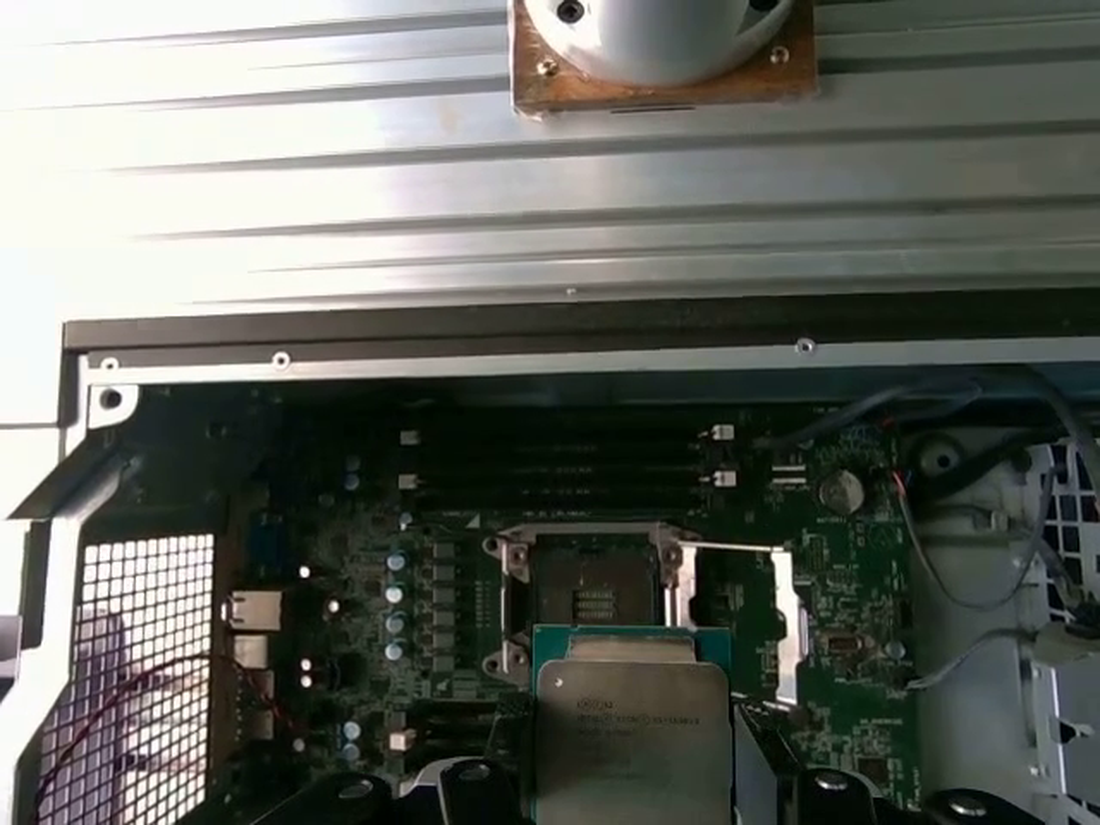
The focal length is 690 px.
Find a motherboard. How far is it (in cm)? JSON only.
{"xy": [421, 533], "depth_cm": 32.3}
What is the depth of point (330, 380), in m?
0.18
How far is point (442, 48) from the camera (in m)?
0.37
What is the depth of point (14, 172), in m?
0.39
